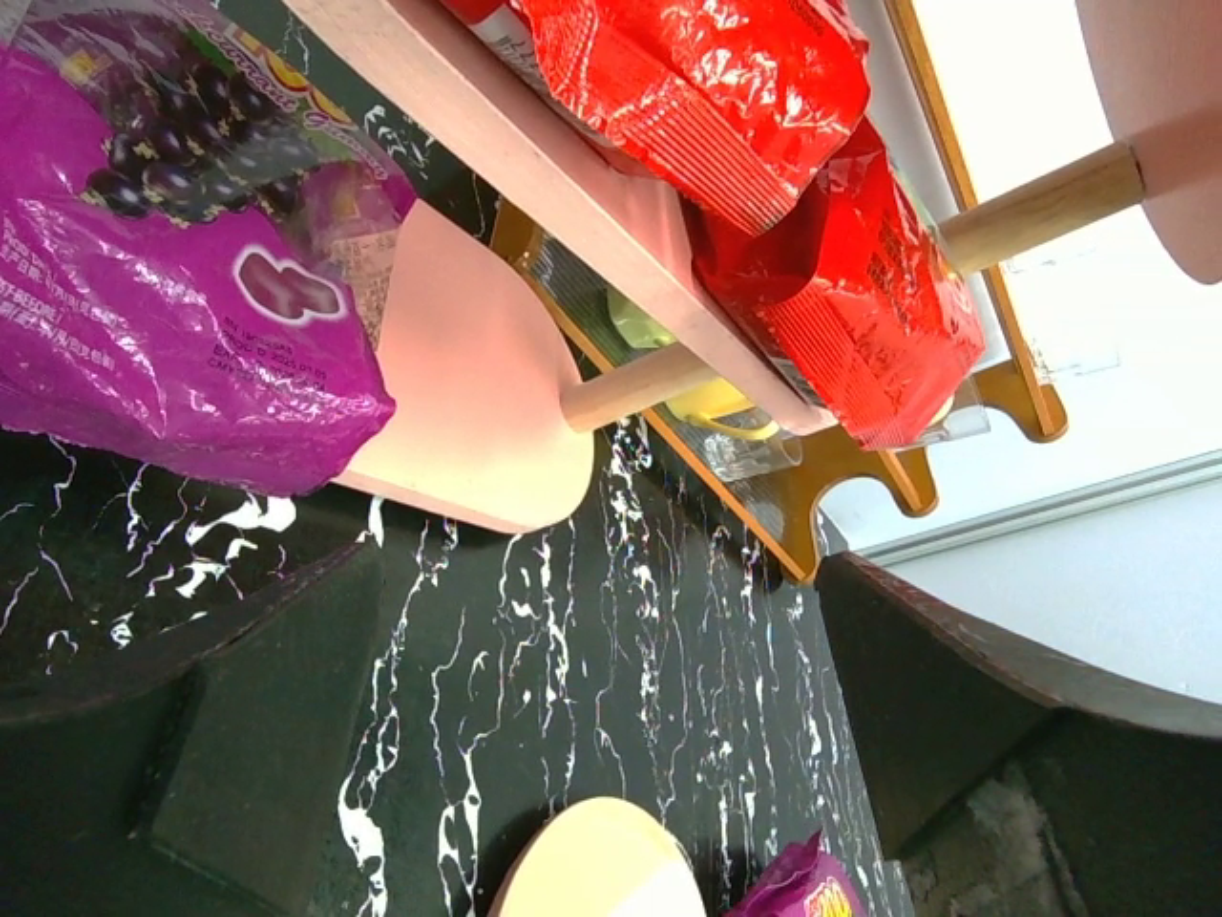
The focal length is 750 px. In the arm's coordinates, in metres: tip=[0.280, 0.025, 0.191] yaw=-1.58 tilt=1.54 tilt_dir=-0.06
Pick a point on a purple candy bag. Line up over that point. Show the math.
Purple candy bag: at (197, 211)
Going straight down, the gripper lands at: (132, 724)
Error right in the picture: about -0.074 m (as if seen from straight overhead; perspective puts the point's pixel right of the landing spot)
Error up in the picture: about 0.102 m
Picture right, in the arm's axes = (cos(yaw), sin(yaw)) = (cos(-1.58), sin(-1.58)) = (-0.009, -1.000)
Picture up, in the arm's axes = (-sin(yaw), cos(yaw)) = (1.000, -0.009)
Move = error right * picture right + error up * picture up = -0.074 * (-0.009, -1.000) + 0.102 * (1.000, -0.009) = (0.103, 0.073) m
Goal = tip + move = (0.280, 0.025) + (0.103, 0.073) = (0.383, 0.098) m
Length of the move = sqrt(0.103^2 + 0.073^2) = 0.126 m
Lined up before moving (within 0.02 m)? 0.126 >= 0.02, so no
